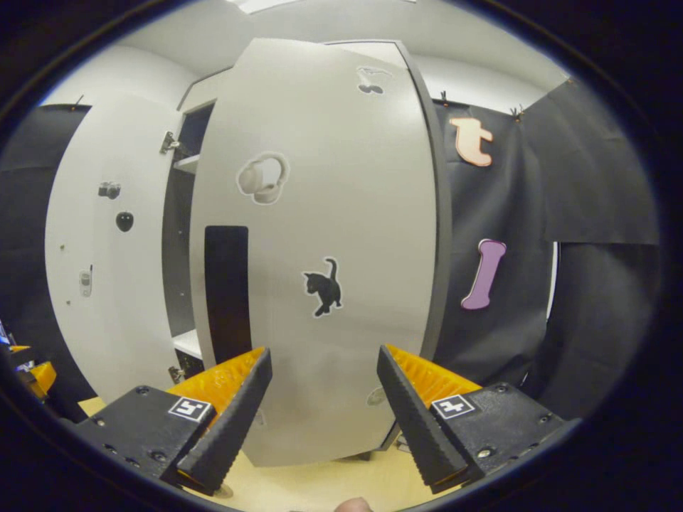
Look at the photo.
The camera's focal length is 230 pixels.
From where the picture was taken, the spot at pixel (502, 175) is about 70.1 cm away.
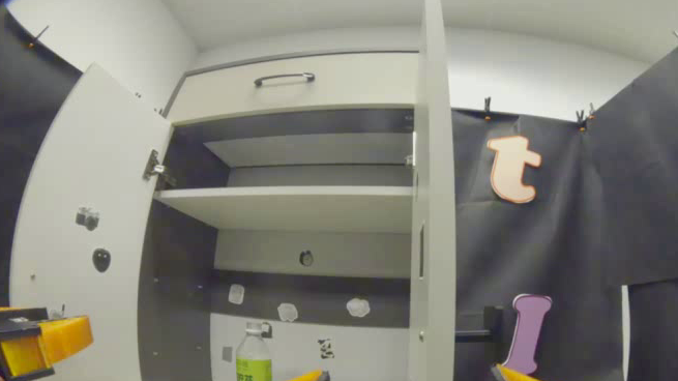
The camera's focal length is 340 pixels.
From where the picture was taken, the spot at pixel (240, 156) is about 77.3 cm away.
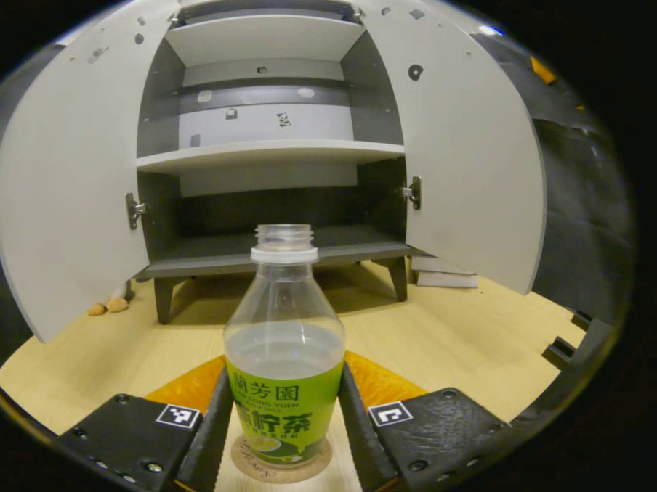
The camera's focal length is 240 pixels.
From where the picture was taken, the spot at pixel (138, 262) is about 25.8 cm away.
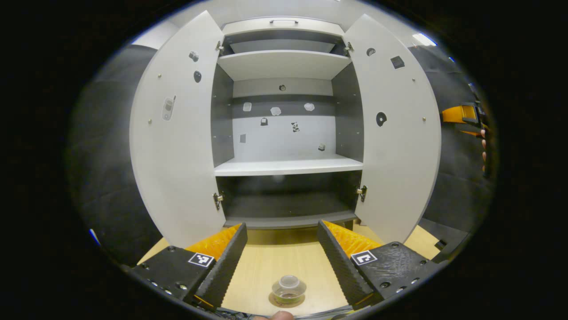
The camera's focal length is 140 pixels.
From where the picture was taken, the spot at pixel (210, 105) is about 34.3 cm away.
